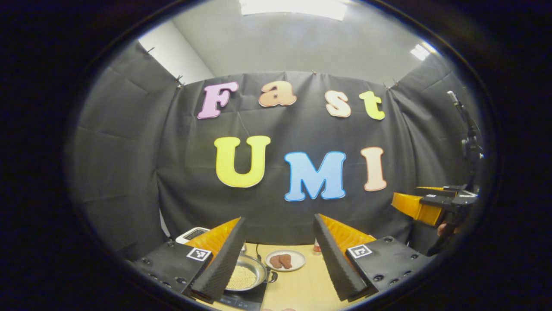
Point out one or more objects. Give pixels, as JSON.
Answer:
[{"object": "steel pot", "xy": [246, 274]}, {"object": "black induction cooktop", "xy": [243, 296]}]

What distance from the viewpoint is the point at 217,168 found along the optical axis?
2.537 feet

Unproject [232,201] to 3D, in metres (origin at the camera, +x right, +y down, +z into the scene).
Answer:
(-0.260, 0.296, 0.761)

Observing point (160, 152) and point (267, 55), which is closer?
point (160, 152)

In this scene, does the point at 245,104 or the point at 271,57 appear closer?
the point at 245,104

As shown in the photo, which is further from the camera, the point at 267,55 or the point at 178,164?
the point at 267,55

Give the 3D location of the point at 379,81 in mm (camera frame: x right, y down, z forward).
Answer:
(1839, -1539, 1546)

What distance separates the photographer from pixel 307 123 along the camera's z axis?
80.0 centimetres

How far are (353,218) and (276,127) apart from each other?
31.58 inches

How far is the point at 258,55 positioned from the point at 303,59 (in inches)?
29.12

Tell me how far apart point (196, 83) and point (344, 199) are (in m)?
1.540

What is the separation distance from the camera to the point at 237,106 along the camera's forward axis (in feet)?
2.806

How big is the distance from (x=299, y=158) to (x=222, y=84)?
0.890 meters

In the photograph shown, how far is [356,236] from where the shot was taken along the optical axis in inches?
3.28

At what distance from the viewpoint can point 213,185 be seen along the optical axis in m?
0.767

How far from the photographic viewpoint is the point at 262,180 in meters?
0.767

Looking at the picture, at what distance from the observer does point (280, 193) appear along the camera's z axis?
2.481ft

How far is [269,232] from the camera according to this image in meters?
0.740
